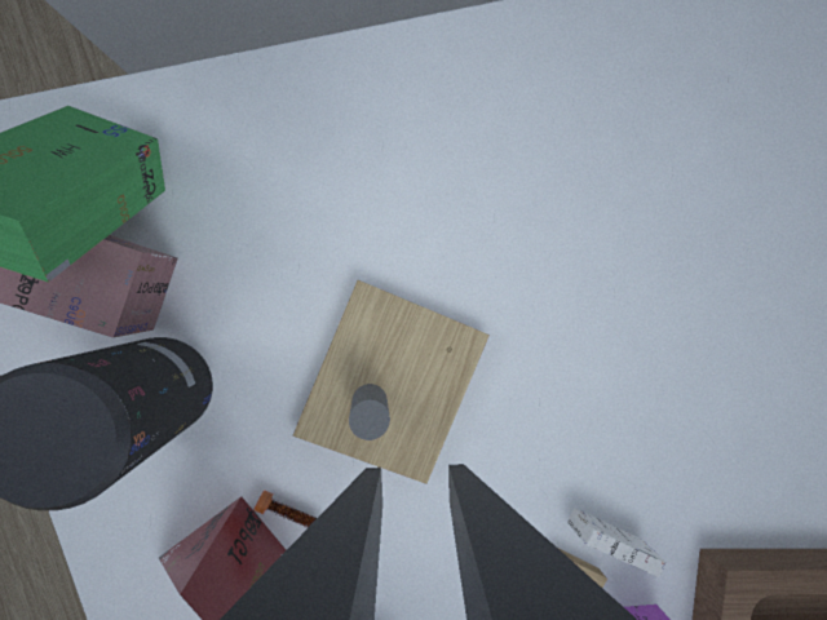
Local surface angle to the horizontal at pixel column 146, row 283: 90 degrees
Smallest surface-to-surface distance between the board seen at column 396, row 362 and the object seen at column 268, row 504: 5.0 cm
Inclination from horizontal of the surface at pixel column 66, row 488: 0 degrees
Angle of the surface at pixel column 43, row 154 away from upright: 43 degrees
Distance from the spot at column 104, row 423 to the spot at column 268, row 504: 14.6 cm
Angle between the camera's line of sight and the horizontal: 83 degrees
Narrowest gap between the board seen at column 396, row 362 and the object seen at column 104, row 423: 6.7 cm
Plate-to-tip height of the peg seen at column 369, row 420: 4.4 cm
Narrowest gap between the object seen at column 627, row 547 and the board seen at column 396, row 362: 13.3 cm
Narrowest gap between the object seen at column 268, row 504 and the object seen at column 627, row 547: 21.1 cm
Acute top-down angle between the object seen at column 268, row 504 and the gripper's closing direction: 30 degrees
